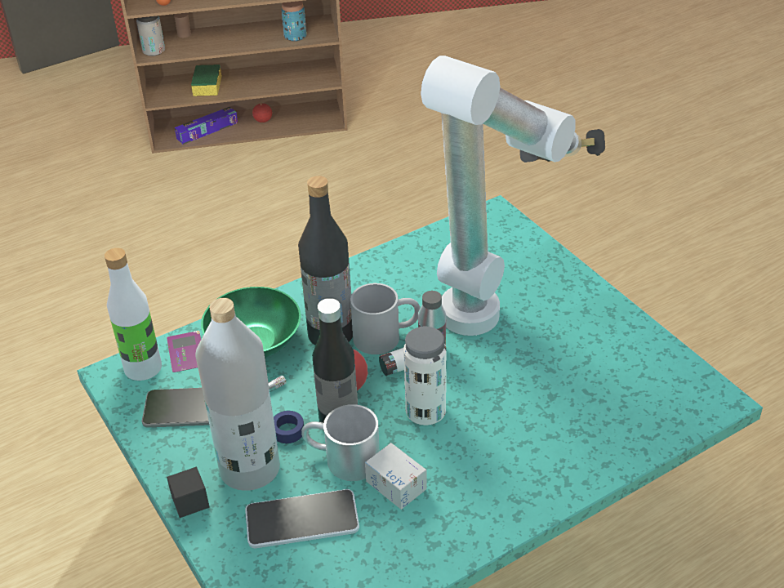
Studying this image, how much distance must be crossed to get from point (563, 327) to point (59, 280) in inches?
62.46

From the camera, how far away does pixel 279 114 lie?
344.4 cm

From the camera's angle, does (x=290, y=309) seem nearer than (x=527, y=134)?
No

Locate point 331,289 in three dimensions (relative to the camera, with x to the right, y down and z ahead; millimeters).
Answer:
(-92, -7, 1683)

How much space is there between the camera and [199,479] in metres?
1.51

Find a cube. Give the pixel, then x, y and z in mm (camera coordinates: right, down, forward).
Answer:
(188, 492), at (-278, 271, 1495)

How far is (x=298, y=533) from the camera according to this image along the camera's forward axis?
148.0cm

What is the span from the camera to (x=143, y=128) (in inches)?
134.66

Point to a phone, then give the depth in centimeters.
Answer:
(301, 518), 149.9 centimeters

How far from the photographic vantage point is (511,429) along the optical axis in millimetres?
1622

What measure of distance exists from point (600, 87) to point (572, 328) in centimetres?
192.6

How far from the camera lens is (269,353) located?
170.6 centimetres

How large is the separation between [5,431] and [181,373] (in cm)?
93.7

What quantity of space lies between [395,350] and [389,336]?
3.3 cm

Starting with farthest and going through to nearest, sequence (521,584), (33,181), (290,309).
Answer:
(33,181), (521,584), (290,309)

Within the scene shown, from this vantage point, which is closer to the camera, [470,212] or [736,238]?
[470,212]

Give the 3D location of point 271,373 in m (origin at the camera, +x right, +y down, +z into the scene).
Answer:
(-0.190, 0.126, 1.724)

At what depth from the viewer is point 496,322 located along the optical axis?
1785 millimetres

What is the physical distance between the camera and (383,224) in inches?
118.56
